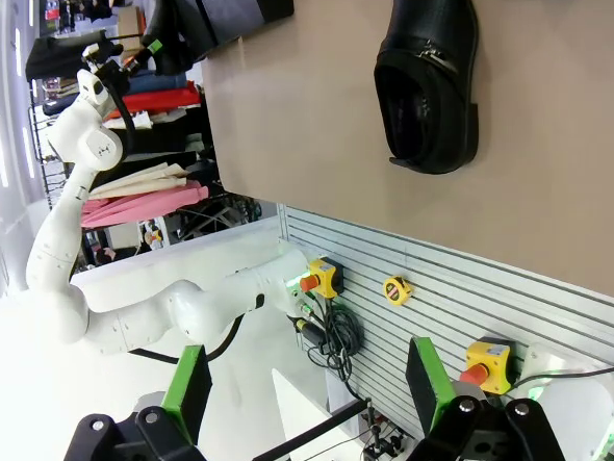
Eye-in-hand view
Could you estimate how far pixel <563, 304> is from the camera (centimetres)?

46.0 cm

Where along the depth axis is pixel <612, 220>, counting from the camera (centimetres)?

27.2 cm

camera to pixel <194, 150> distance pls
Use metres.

1.903 m

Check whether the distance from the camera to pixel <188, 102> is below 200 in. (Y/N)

Y

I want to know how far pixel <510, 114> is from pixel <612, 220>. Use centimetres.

15.0 cm

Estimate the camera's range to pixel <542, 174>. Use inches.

13.0 in

